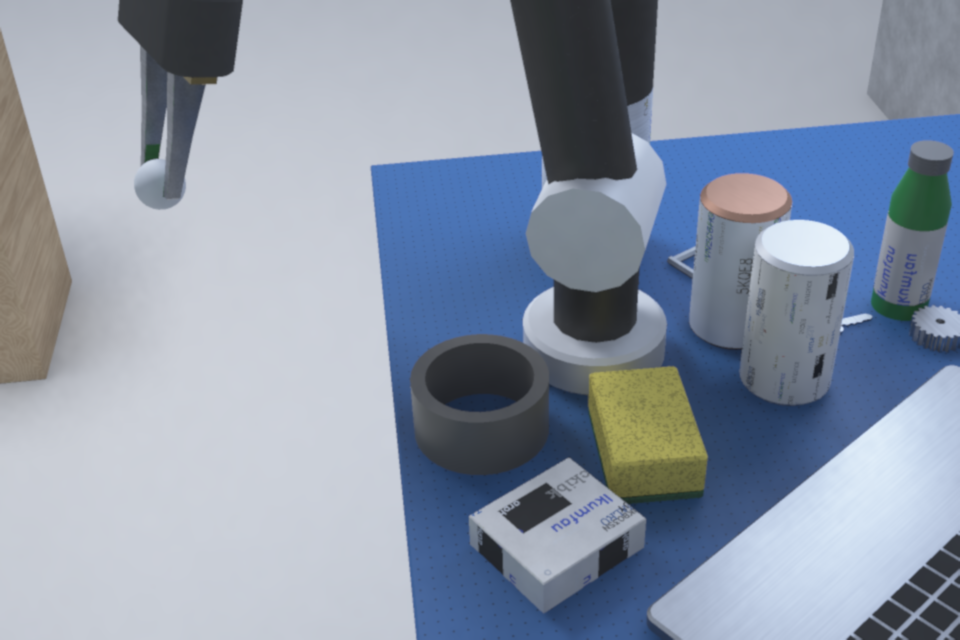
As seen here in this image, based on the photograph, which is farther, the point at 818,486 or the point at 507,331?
the point at 507,331

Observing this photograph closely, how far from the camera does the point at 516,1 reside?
2.483 feet

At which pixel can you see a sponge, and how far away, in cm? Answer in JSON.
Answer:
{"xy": [646, 435], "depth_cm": 80.2}

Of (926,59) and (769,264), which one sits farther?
(926,59)

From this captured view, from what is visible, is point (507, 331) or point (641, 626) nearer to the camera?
point (641, 626)

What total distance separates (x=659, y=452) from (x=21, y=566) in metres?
1.440

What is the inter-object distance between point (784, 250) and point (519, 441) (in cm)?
22.1

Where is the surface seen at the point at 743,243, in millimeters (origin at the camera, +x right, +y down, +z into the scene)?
(189, -55, 870)

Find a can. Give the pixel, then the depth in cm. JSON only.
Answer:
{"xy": [795, 311], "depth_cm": 82.3}

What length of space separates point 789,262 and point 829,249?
0.033 metres

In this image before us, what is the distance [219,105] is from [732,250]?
8.325 ft

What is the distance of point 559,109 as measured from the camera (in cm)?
78.3

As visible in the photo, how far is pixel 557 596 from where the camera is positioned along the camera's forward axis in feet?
2.403

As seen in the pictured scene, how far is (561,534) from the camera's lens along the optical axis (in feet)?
2.451

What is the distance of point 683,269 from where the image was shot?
1.013m

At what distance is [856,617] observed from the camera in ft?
2.321

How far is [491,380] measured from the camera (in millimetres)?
891

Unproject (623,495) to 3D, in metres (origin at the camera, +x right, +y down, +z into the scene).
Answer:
(0.094, 0.115, 0.797)

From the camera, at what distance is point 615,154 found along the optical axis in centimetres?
80.5
